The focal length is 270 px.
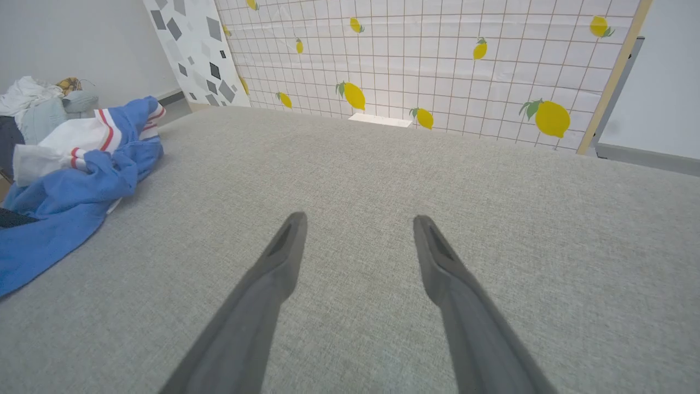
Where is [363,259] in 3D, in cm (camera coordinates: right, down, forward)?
(0.9, 4.0, 17.3)

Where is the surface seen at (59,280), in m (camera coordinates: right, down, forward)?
(-0.225, 0.065, 0.197)

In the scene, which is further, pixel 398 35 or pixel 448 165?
pixel 398 35

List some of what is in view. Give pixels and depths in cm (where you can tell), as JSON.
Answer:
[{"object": "white box", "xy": [380, 119]}, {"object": "lemon-print grid screen", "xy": [437, 54], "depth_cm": 66.7}, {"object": "garment", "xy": [70, 185], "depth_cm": 23.5}]

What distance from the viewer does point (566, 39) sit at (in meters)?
0.522

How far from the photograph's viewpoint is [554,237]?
0.174m

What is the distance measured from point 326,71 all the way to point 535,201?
2.650 ft

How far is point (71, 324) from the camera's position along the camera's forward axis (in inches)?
6.52

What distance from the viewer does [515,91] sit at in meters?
0.624

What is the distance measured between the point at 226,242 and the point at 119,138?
0.236m

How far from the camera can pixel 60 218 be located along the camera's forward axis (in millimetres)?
227

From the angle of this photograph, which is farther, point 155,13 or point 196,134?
point 155,13

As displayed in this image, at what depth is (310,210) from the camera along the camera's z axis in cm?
21.6

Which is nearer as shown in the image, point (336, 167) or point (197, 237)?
point (197, 237)

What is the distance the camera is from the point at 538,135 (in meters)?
0.651

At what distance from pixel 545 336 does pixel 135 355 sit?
0.705ft

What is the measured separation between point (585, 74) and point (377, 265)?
66.7 cm

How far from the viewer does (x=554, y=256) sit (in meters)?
0.162
